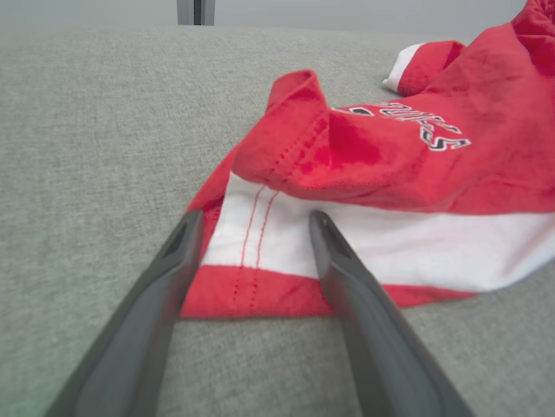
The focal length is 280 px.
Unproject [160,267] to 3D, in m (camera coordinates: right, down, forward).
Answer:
(-0.031, 0.016, 0.075)

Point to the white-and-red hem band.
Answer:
[255,255]

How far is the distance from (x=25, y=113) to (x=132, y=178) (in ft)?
0.224

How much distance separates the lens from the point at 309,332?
85 millimetres

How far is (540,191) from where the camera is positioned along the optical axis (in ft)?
0.444

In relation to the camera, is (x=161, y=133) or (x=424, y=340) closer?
(x=424, y=340)

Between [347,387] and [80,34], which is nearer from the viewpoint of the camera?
[347,387]

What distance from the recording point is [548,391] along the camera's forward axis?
89 millimetres

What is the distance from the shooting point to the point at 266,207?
0.099m

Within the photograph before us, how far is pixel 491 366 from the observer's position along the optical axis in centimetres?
9.0

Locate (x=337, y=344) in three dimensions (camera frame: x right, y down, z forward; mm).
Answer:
(18, 40, 84)

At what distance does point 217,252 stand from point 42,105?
117mm

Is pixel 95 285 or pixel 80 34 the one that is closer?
pixel 95 285

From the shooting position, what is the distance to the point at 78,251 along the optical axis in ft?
0.281

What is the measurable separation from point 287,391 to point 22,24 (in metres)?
0.608

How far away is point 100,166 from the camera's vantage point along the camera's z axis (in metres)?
0.107

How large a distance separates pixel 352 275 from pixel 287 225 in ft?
0.102

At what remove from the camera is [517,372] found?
91 mm
